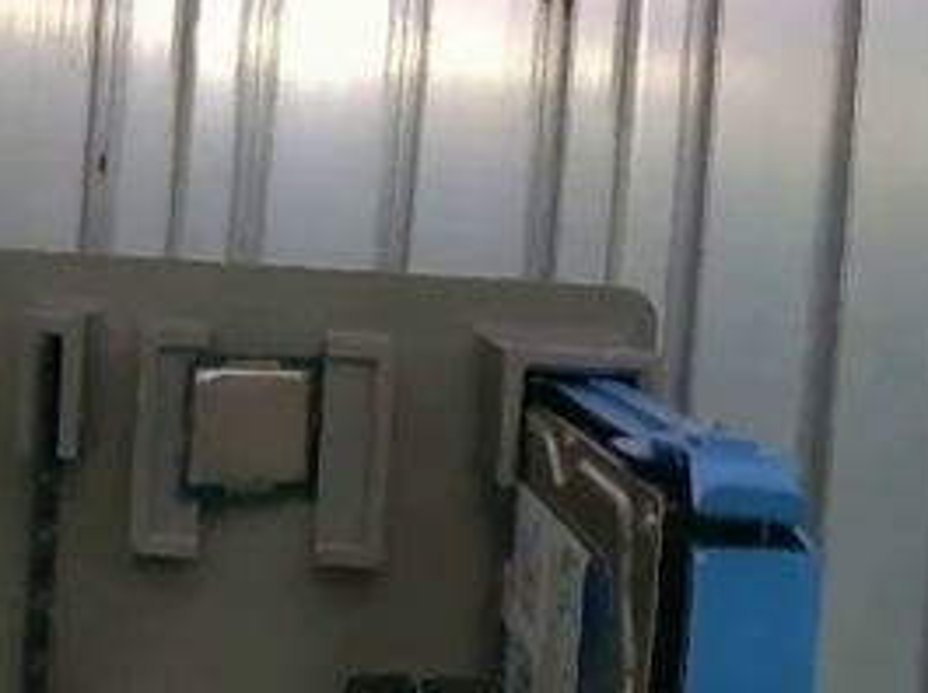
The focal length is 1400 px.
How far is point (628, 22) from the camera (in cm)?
38.1
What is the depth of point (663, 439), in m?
0.240
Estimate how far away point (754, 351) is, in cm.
38.1
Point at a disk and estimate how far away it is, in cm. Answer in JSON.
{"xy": [576, 575], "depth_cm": 27.2}
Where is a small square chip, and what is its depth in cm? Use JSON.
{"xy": [246, 432], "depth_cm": 35.7}
